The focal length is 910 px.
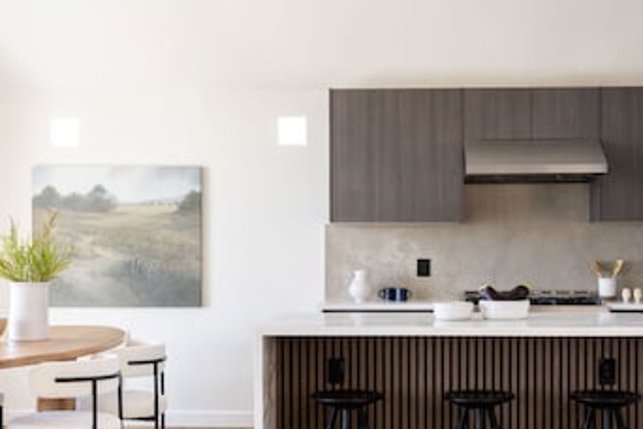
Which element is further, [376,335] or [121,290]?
[121,290]

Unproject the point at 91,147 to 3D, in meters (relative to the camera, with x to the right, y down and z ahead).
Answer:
(-1.68, -0.48, 6.84)

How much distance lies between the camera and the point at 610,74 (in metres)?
6.36

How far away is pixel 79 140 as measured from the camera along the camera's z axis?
270 inches

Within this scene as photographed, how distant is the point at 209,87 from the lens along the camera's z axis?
6.78 meters

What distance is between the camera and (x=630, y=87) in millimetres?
6181

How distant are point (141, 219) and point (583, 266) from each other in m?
3.26

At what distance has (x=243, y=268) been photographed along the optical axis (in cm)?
672

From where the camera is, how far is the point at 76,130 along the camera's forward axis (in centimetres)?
688

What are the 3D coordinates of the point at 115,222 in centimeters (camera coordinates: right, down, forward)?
(-150, 7, 678)

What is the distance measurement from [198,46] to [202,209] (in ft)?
3.83

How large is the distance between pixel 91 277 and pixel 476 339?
352 cm

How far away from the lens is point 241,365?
672 centimetres

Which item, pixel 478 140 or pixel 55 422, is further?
pixel 478 140

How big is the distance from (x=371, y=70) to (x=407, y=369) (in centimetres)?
287

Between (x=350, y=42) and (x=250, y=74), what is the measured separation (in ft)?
2.57

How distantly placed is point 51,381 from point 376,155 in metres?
2.82

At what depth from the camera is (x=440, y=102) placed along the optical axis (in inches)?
249

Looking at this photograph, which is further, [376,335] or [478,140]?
[478,140]

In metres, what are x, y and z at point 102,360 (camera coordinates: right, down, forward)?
(-1.05, 0.71, 4.43)

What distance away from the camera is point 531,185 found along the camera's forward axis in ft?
21.7
